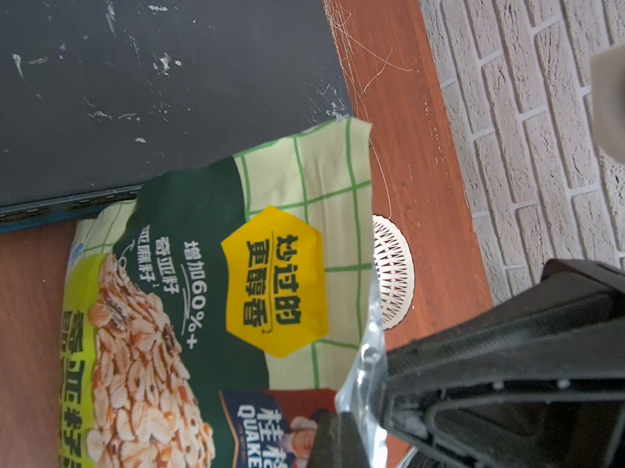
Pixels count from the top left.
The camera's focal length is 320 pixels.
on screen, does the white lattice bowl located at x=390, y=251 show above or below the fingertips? above
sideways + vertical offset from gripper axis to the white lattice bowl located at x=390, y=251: 5.9 cm to the right; 9.5 cm down
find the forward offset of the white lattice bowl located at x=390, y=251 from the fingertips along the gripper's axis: ~27.0 cm
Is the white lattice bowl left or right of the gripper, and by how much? 5.9 cm to the right
